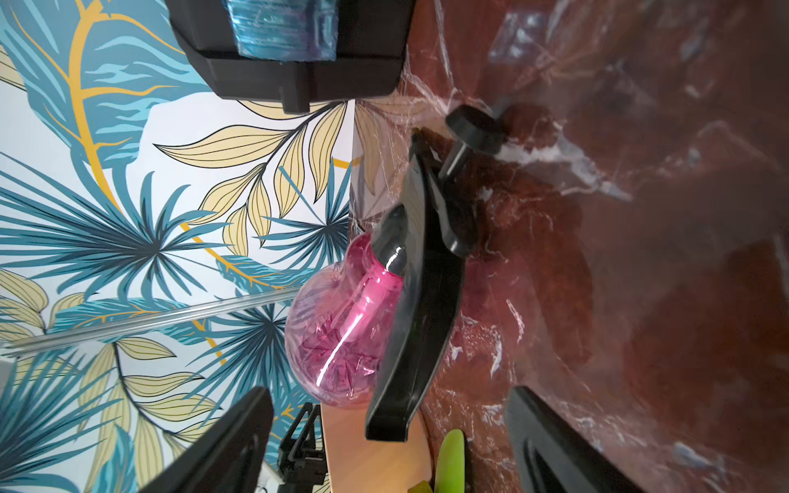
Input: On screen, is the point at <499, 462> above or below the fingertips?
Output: In the picture, the point at <499, 462> is below the fingertips.
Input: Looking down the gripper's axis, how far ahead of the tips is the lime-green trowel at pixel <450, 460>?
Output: 3.6 inches in the pointing direction.
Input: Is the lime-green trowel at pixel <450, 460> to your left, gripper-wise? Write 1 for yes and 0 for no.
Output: 0
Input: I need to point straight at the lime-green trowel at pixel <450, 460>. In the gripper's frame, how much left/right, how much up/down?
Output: Shift 2.4 inches right and 8.3 inches down.
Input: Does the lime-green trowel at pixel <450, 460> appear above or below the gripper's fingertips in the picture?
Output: In the picture, the lime-green trowel at pixel <450, 460> is below the gripper's fingertips.
